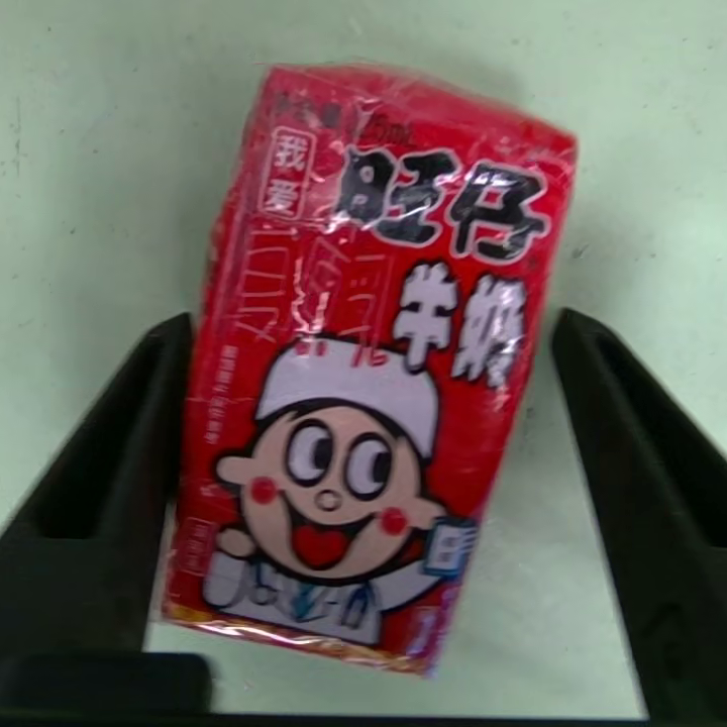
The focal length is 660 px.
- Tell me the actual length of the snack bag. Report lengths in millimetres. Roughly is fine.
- 83mm
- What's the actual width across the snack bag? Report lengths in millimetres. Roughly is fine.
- 45mm
